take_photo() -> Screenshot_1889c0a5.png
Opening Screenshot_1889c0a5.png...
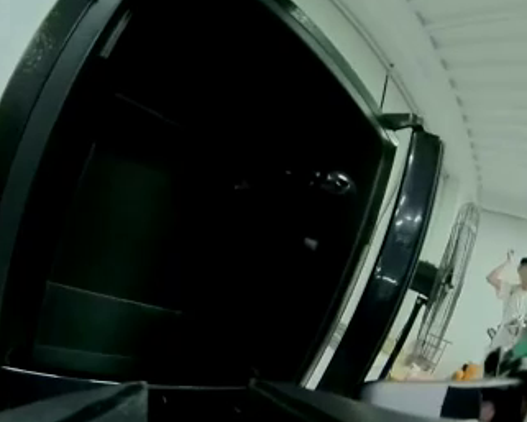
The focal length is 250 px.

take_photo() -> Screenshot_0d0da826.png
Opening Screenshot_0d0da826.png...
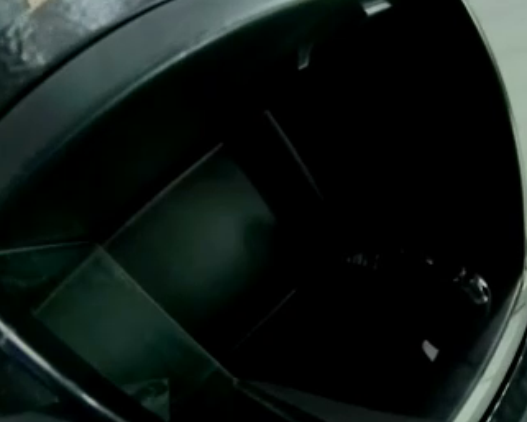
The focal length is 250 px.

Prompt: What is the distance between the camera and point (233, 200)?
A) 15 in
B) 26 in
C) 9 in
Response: A)

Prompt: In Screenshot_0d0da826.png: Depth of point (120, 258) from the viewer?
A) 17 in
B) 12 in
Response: B)

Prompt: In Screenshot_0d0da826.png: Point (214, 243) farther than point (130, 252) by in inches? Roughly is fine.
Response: 2 in.

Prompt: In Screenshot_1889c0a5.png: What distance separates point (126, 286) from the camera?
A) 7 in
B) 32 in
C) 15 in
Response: C)

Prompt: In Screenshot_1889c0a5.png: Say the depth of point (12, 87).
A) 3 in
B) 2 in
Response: A)

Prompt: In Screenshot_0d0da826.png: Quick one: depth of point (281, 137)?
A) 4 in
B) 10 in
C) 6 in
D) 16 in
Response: D)

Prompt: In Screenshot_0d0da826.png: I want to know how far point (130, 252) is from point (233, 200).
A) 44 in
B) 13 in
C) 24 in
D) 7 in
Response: D)

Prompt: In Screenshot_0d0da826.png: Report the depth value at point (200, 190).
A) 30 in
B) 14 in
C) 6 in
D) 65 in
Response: B)

